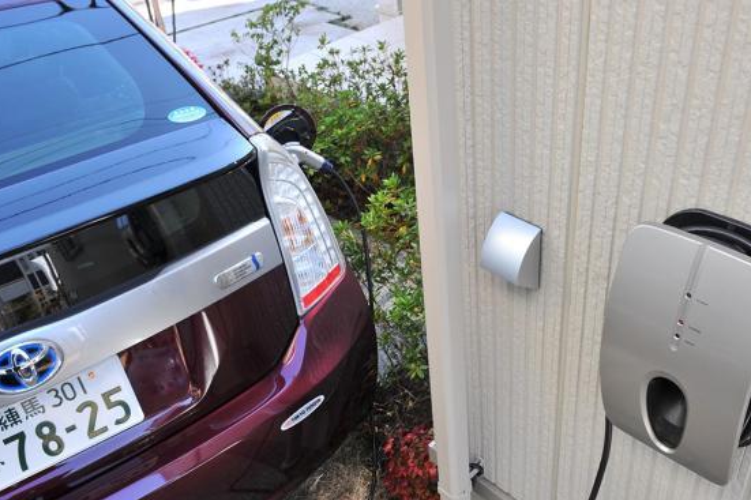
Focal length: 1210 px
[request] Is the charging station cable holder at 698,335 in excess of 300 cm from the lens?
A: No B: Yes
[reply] A
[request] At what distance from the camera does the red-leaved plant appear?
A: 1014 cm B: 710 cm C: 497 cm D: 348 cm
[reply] D
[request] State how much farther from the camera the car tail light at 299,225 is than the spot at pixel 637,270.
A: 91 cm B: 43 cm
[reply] A
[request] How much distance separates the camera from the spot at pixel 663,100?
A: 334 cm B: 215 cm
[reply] B
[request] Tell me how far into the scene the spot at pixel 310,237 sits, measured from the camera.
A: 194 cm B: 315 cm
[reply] B
